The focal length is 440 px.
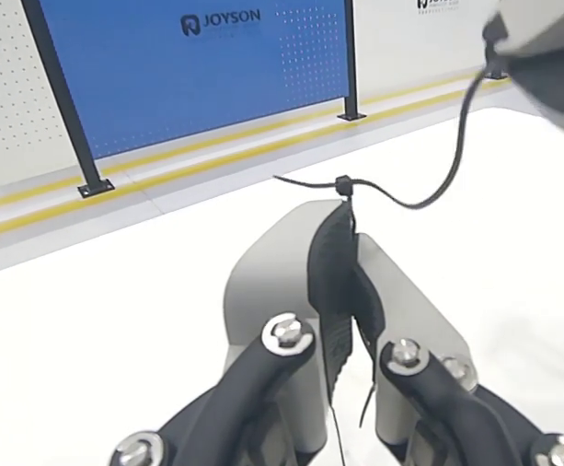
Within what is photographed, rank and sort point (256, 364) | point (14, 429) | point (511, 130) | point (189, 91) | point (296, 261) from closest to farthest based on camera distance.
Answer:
1. point (256, 364)
2. point (296, 261)
3. point (14, 429)
4. point (511, 130)
5. point (189, 91)

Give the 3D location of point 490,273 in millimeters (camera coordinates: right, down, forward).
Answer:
(168, 33, 336)

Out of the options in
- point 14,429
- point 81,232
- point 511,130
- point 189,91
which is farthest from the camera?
point 189,91

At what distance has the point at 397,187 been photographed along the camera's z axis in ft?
1.591

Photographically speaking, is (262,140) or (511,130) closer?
(511,130)

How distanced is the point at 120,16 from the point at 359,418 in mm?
2069

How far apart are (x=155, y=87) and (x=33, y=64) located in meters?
0.482

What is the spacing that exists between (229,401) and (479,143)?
0.571m

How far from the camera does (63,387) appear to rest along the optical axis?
0.300 metres

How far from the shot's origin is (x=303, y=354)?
3.45 inches

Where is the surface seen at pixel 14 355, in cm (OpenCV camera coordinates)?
(-19.2, 8.8, 33.6)

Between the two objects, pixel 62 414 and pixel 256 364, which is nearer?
pixel 256 364

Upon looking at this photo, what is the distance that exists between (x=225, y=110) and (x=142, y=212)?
721 millimetres

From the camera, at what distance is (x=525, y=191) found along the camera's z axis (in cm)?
43.8

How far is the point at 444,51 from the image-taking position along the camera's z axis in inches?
113.26

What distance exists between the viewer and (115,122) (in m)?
2.078

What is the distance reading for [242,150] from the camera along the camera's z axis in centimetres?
244.4

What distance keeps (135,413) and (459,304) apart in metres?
0.228

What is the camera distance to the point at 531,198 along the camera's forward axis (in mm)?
424

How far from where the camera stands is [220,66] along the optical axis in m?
2.202

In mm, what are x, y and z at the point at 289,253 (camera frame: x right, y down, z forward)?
(2, 5, 110)

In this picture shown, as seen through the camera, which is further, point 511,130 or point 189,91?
point 189,91

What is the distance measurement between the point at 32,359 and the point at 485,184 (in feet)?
1.455
